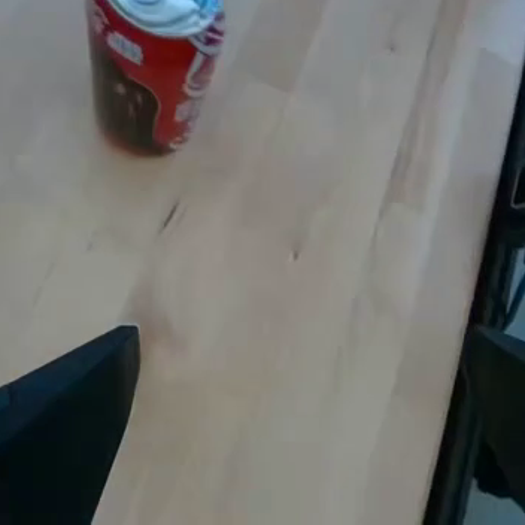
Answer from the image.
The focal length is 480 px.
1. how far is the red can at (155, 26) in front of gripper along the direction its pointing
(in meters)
0.135 m
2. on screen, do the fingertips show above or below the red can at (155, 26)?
below
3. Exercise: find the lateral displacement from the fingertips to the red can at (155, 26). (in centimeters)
left by 5.2 cm
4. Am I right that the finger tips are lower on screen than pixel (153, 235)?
yes
